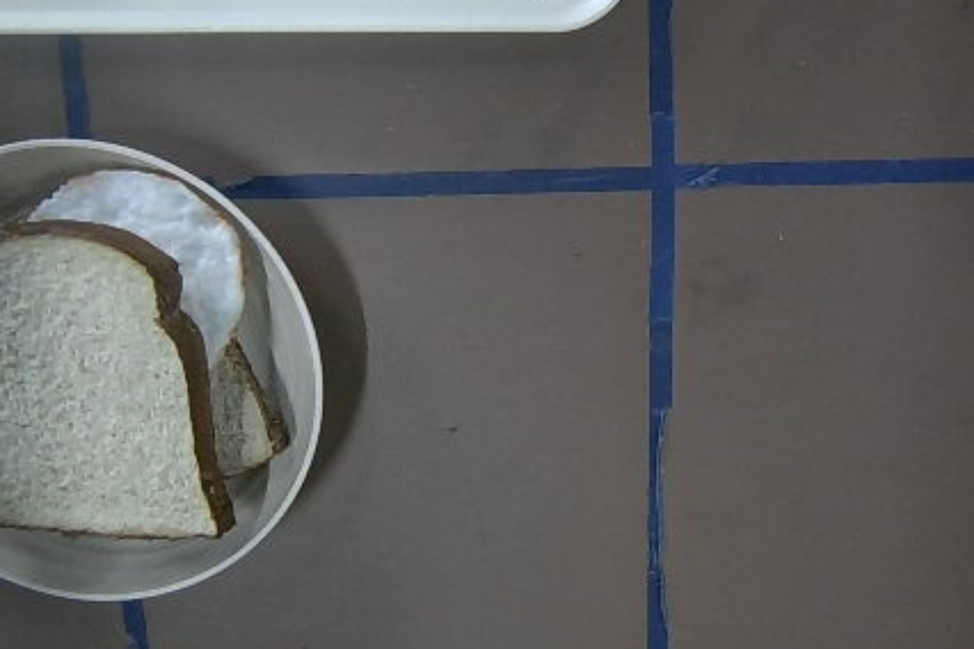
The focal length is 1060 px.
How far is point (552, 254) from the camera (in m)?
0.46
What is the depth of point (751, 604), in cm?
49.2
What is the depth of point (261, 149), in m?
0.45
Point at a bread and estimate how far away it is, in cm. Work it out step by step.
Position in the image: (83, 362)
Opposite edges: (66, 223), (110, 535)
Size in the image = sqrt((110 - 66)^2 + (535 - 223)^2) = 315 px
Real size ≈ 13.5 cm
Depth = focal length * real size / size in the image = 1060 * 13.5 / 315 = 45.4 cm
